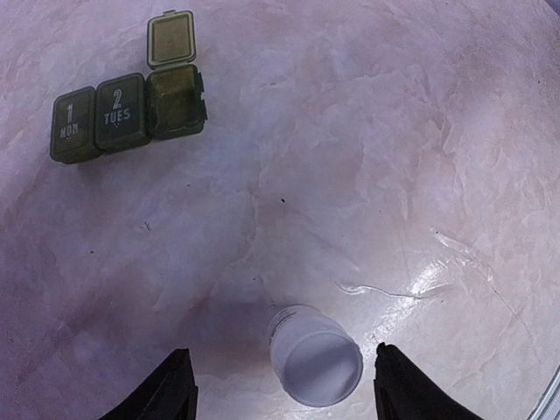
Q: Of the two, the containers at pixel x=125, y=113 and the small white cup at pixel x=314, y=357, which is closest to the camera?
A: the small white cup
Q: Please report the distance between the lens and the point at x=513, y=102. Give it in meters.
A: 0.195 meters
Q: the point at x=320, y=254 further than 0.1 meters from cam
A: yes
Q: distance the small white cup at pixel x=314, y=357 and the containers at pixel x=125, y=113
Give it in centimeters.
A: 14.0 centimeters
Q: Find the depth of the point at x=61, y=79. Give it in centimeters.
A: 16.4 centimeters
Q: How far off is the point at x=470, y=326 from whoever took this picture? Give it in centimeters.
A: 15.8 centimeters
